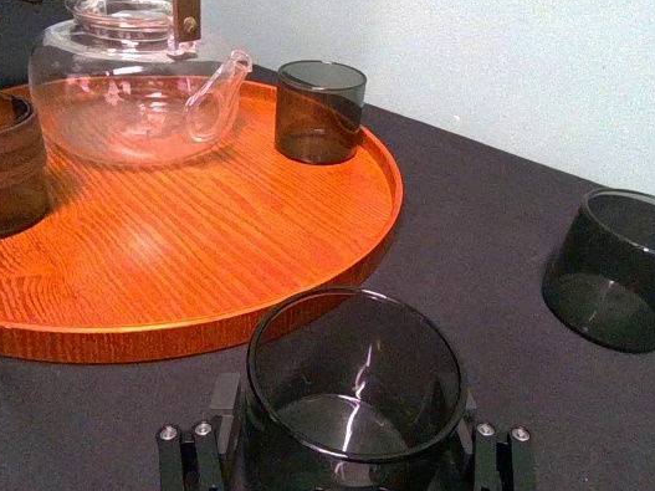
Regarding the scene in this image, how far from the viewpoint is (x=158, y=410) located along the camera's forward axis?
0.625 ft

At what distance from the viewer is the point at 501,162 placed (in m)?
0.42

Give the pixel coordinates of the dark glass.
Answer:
(317, 110)

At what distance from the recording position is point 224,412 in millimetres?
157

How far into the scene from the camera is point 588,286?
0.806ft

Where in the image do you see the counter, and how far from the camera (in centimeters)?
[508,344], 24.4 centimeters

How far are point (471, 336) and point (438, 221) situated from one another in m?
0.11

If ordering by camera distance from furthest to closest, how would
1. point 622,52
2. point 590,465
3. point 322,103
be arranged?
point 622,52, point 322,103, point 590,465

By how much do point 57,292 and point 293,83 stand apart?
0.683 ft

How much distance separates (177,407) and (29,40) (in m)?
0.56

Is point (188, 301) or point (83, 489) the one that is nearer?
point (83, 489)

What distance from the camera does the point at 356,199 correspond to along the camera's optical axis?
33.5cm

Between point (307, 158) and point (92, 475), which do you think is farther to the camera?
point (307, 158)

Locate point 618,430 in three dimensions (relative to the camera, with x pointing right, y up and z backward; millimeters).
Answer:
(124, -79, -208)

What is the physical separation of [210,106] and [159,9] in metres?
0.07

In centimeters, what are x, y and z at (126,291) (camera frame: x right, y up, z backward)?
(-9.8, -2.2, -23.8)

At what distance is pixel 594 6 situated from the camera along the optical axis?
37.5cm

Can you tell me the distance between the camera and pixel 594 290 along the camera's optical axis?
243 mm

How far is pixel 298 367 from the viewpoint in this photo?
0.622 ft
